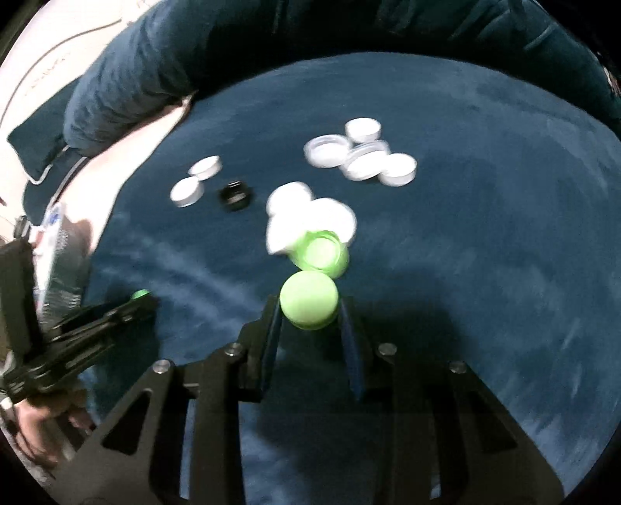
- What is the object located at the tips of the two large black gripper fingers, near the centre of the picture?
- It is a light green cap.
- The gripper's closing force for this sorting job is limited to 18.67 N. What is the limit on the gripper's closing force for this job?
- 18.67 N
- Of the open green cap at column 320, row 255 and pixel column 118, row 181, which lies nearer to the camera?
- the open green cap at column 320, row 255
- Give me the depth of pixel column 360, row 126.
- ~0.230m
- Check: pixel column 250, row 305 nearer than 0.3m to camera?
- yes
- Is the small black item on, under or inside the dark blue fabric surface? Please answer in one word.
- On
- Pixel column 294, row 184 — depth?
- ~0.188m
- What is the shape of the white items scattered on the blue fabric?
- They are round and disc-like.
